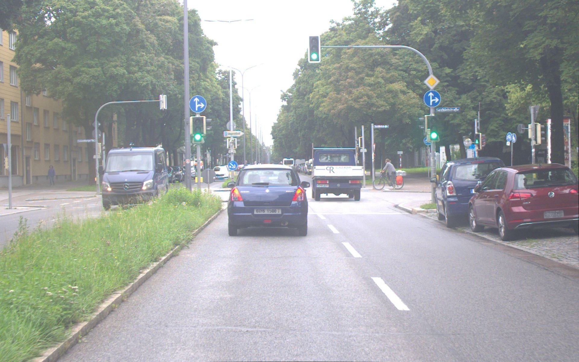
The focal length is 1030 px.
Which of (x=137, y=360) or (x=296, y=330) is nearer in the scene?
(x=137, y=360)

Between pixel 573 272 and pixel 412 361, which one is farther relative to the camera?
pixel 573 272

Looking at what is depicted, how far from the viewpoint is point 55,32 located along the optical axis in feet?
225

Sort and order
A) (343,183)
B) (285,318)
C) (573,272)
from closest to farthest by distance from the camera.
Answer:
(285,318) < (573,272) < (343,183)

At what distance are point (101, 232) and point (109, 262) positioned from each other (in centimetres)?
378

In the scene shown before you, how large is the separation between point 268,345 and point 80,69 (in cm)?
6133

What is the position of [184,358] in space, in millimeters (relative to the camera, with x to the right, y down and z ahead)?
(-805, 1409, 8088)

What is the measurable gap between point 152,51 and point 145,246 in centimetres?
5715

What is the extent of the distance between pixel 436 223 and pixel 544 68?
194 inches

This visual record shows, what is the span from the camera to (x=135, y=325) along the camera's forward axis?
9.67m

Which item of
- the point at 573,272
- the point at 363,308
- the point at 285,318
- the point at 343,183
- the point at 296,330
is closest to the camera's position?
the point at 296,330

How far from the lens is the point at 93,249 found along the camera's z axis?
40.9ft

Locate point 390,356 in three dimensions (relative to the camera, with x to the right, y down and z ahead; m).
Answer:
(0.82, 1.42, 8.26)

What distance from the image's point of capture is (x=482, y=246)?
19.1 m

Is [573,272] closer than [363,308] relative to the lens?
No

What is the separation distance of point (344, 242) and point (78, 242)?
8.17 metres

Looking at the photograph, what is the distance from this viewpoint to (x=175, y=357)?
8.15 m

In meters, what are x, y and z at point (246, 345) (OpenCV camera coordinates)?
(-0.34, 1.41, 8.70)

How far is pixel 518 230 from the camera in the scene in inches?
793

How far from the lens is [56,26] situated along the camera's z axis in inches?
2682

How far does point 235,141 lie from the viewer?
6408cm

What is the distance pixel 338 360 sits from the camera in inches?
319

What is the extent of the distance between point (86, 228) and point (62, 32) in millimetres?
57088
